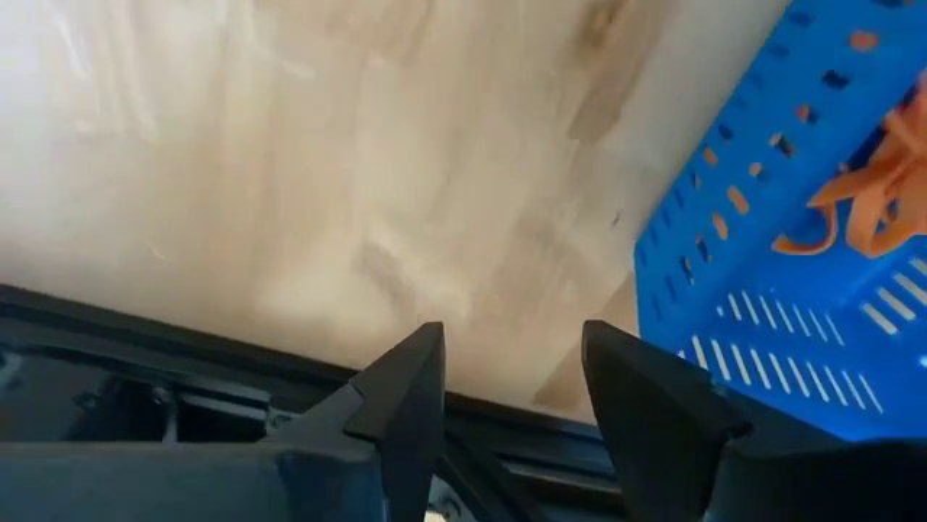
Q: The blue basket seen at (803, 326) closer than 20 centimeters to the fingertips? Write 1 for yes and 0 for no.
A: 1
